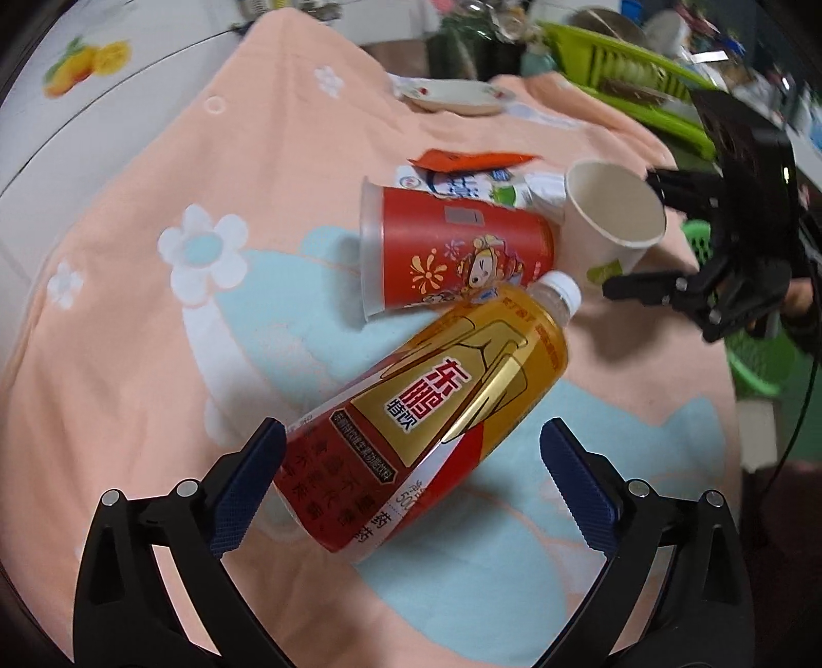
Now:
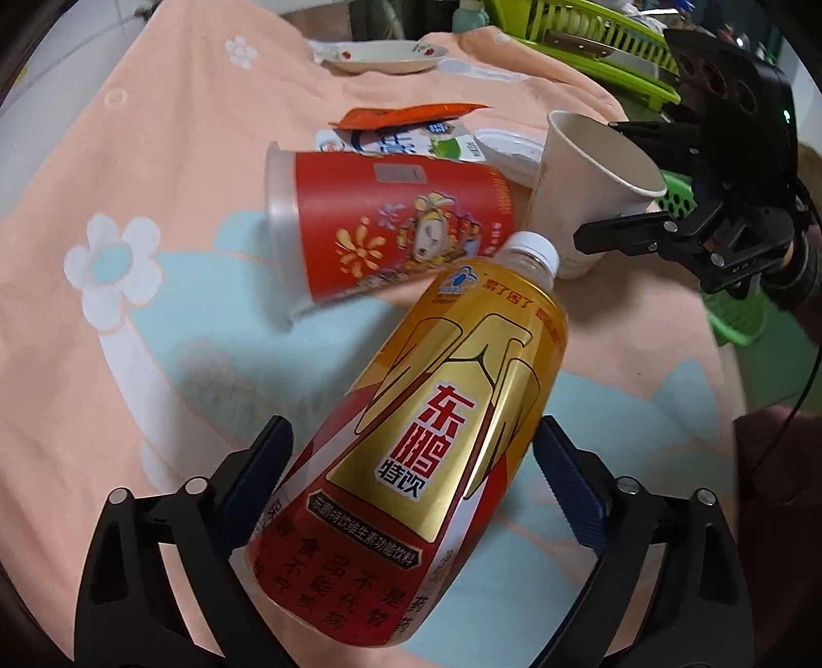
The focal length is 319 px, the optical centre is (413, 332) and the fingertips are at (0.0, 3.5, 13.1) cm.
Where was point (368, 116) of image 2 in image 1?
[442, 159]
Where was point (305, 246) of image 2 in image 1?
[385, 265]
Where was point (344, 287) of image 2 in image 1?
[412, 300]
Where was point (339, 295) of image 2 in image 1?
[407, 306]
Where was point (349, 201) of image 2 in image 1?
[422, 233]
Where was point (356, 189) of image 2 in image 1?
[429, 225]
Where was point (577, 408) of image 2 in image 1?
[589, 422]
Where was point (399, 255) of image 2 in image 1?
[457, 280]
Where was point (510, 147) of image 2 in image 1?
[561, 195]
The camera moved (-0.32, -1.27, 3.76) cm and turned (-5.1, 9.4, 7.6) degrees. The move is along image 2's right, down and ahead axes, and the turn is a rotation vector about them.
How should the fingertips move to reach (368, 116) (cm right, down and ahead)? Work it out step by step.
Same point in image 1: (442, 159)
Lens distortion: too large to triangulate
Depth by eye: about 17.4 cm
Right of the camera: about -3.0 cm
Down from the camera: about -14.3 cm
From the fingertips = (right, down, depth) - fingertips = (-3.0, -14.3, 17.4) - (0.0, 3.5, 13.1) = (-3.0, -17.8, 4.3) cm
Would closing now pinch that exact spot? no
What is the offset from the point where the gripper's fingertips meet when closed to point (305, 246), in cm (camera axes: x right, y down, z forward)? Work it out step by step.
Same point in image 1: (385, 265)
Lens distortion: too large to triangulate
Depth by eye: about 11.4 cm
Right of the camera: about -4.1 cm
Down from the camera: about -3.3 cm
From the fingertips = (right, down, depth) - fingertips = (-4.1, -3.3, 11.4) - (0.0, 3.5, 13.1) = (-4.1, -6.8, -1.7) cm
Would closing now pinch that exact spot? no
